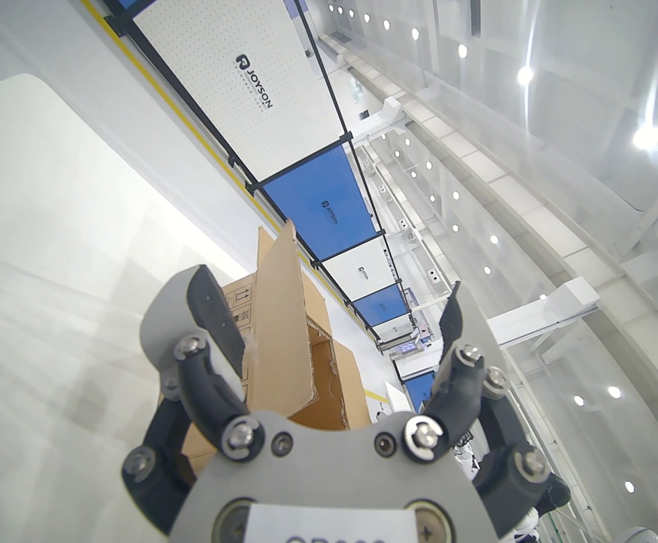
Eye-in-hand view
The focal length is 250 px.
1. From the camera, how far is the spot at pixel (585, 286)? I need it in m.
5.67 metres
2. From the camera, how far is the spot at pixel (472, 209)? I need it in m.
8.85 metres
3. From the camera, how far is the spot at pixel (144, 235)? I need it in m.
0.40 metres
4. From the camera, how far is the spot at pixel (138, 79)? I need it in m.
1.46 metres
